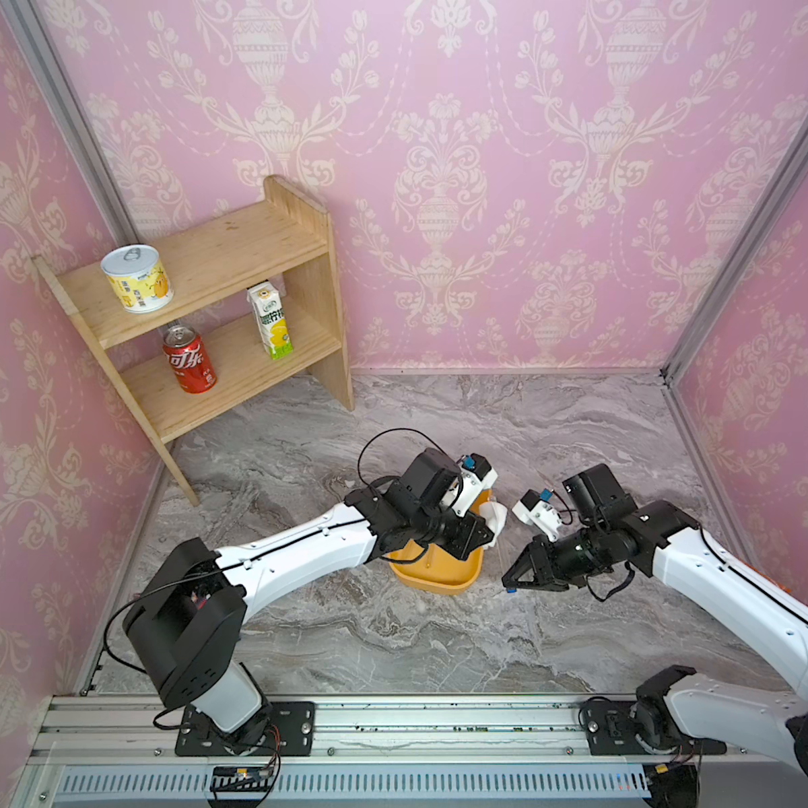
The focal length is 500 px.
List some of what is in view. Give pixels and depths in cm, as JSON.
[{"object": "green white juice carton", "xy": [265, 300], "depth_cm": 86.5}, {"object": "red cola can", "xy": [194, 367], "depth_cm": 84.7}, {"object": "yellow white tin can", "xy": [139, 276], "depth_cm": 67.3}, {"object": "aluminium front rail", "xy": [521, 752], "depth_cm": 74.5}, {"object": "wooden two-tier shelf", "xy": [112, 292], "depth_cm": 69.6}]
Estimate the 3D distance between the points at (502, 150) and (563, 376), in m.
0.553
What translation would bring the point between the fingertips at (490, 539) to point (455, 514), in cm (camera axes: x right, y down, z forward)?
-6.3, -5.4, -7.5
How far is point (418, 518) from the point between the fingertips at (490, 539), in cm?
18.2
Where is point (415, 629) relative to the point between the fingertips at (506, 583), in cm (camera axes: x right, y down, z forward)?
-13.6, 10.8, 9.0
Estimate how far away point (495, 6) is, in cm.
71.1
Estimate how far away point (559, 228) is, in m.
0.968
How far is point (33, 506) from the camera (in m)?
0.753
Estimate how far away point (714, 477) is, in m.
1.095
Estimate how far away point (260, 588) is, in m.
0.466
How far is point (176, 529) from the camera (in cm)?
97.4
